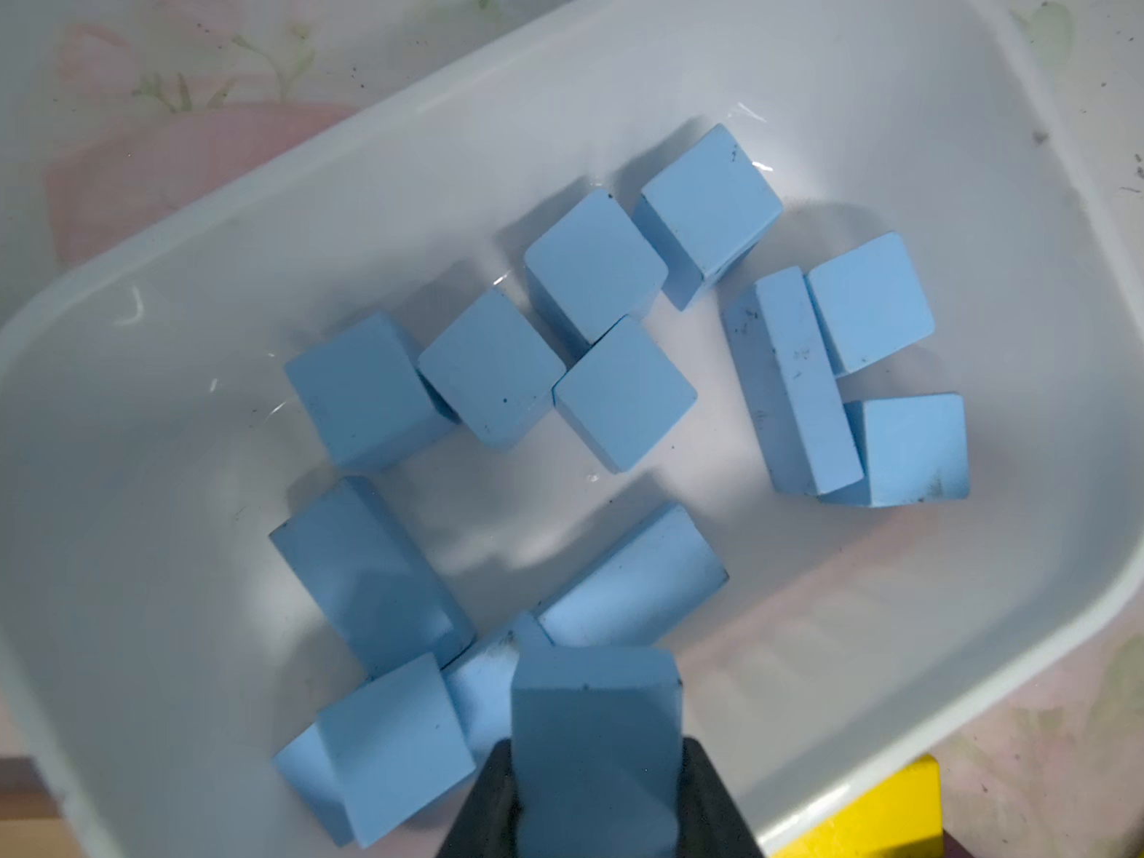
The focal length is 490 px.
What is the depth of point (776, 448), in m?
0.153
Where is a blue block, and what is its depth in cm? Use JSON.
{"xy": [706, 210], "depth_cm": 13.9}
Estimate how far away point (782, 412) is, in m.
0.144
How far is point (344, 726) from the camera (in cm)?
12.6
